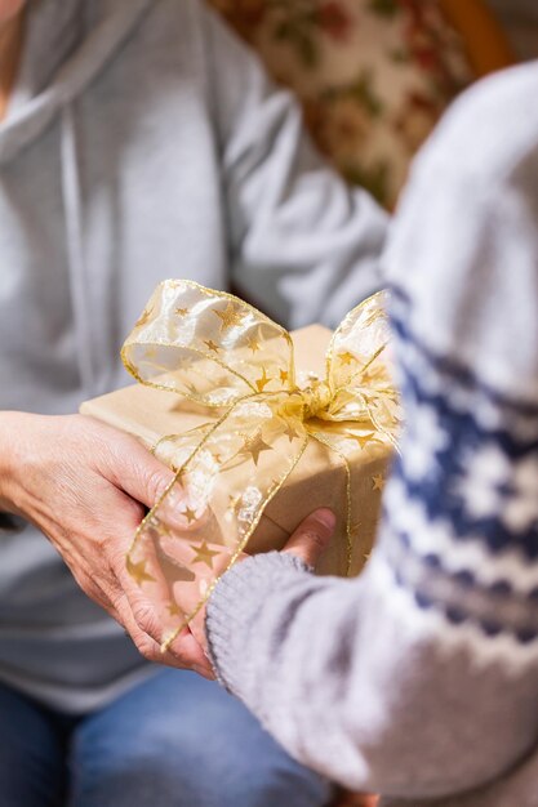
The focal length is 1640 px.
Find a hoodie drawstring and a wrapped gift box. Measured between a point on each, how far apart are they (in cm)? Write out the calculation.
Hoodie drawstring: at (76, 252), depth ≈ 126.9 cm
Wrapped gift box: at (299, 482), depth ≈ 92.0 cm
Offset in the image plane ≈ 23.2 cm
Depth offset = 126.9 − 92.0 = 34.9 cm
Distance = √(offset in the image plane² + depth offset²) = √(23.2² + 34.9²) = 41.9 cm
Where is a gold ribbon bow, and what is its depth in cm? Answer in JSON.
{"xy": [245, 427], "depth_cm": 92.7}
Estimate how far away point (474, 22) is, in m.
1.505
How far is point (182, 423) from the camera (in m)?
0.966
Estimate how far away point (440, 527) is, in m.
0.691
